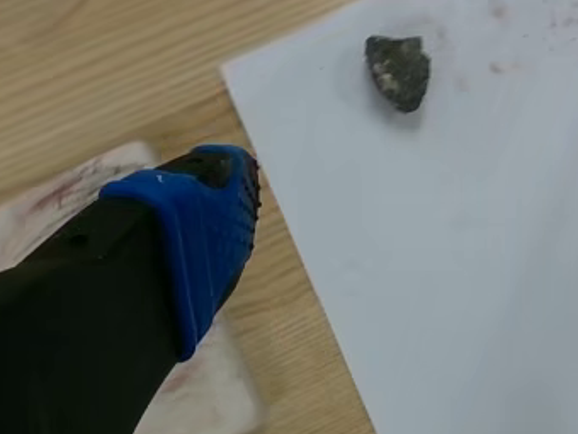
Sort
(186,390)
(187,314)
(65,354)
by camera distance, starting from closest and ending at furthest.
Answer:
(65,354) < (187,314) < (186,390)

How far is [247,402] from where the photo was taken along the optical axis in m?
0.218

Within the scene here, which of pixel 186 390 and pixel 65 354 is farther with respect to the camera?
pixel 186 390

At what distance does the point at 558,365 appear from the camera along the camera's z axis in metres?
0.214

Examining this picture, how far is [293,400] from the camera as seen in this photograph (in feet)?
0.747

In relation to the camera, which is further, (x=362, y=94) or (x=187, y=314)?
(x=362, y=94)

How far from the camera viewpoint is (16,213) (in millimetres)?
239

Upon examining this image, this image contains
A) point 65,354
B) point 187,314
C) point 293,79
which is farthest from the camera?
point 293,79

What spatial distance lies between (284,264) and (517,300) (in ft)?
0.262

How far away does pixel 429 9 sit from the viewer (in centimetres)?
23.6

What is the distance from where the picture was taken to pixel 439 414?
21.9cm

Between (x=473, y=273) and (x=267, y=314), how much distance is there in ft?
0.233

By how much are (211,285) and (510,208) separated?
0.142 m

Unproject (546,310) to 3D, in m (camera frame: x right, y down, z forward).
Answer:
(0.086, 0.032, 0.217)

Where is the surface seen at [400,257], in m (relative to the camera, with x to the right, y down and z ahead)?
(0.038, 0.014, 0.227)

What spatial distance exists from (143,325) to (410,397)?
14.2cm

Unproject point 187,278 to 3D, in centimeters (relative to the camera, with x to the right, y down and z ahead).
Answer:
(-1.5, 0.9, 10.6)

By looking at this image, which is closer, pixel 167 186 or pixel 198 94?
pixel 167 186

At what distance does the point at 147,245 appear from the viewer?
97 mm

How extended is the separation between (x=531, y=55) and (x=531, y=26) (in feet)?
0.036

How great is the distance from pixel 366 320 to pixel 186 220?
5.35 inches

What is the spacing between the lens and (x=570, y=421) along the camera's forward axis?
211 mm

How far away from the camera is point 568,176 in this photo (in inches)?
8.68
